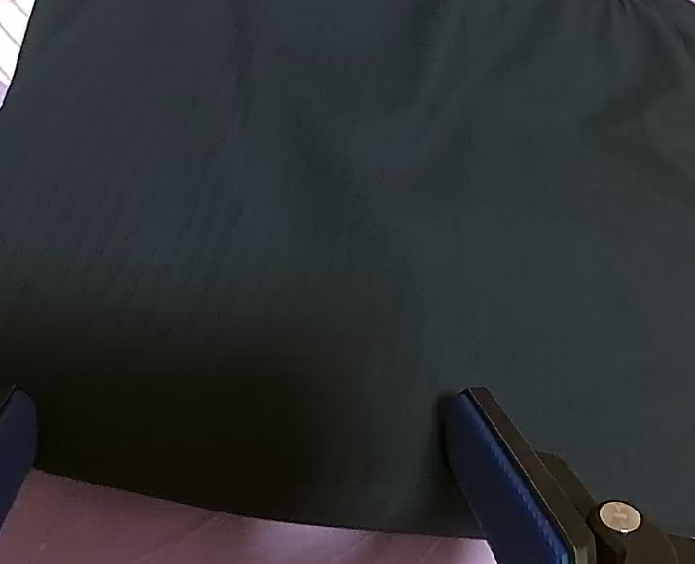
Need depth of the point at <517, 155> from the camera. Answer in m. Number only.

0.185

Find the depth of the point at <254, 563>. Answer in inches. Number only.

5.1

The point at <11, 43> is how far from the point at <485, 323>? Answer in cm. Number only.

16.7

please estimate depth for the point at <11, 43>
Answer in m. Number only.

0.160

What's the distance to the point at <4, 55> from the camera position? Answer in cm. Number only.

15.8

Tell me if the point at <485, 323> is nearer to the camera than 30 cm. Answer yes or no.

Yes.

